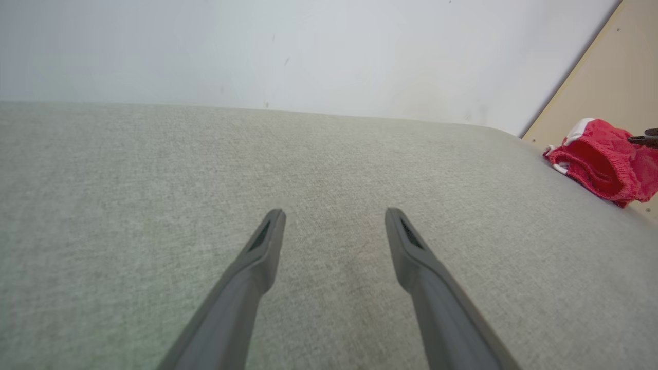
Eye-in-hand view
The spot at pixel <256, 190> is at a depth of 145 mm.
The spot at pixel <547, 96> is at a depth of 1095 mm.
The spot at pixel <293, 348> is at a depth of 87 mm.
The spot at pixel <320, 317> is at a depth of 97 mm.
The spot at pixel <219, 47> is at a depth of 439 mm.
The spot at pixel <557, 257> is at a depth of 174 mm.
